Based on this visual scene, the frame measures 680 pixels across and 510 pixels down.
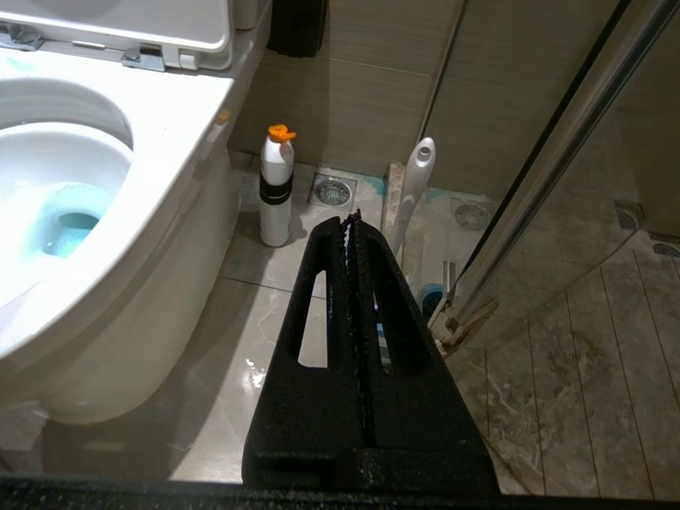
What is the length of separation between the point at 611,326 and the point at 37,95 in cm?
104.3

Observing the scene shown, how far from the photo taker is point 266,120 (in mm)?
1015

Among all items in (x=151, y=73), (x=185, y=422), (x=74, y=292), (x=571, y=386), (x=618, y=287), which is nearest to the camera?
(x=74, y=292)

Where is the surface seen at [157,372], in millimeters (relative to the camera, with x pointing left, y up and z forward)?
(297, -191, 713)

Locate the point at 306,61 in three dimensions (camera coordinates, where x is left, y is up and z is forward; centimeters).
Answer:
(6.8, 38.2, 89.4)

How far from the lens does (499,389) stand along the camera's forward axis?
79.7cm

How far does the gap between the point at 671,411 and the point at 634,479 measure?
162 millimetres

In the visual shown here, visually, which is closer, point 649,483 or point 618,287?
point 649,483

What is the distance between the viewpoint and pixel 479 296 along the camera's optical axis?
44.4 cm

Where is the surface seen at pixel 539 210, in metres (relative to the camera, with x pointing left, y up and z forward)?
(-0.149, 0.033, 0.356)

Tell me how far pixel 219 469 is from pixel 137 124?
0.509 m

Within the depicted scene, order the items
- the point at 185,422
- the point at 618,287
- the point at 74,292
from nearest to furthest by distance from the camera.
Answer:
the point at 74,292 < the point at 185,422 < the point at 618,287

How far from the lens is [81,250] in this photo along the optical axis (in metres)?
0.399

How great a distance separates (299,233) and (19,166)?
529mm

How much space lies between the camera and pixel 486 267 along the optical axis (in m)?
0.422

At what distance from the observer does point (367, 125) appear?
99.5 cm

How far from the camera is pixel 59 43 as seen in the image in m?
0.555

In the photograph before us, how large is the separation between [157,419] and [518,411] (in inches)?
23.28

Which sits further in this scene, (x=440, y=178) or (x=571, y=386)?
(x=440, y=178)

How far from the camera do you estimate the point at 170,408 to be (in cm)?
71.6

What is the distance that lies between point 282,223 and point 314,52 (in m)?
0.329

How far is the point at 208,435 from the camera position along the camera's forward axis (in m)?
0.701

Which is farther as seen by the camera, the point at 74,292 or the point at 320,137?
the point at 320,137
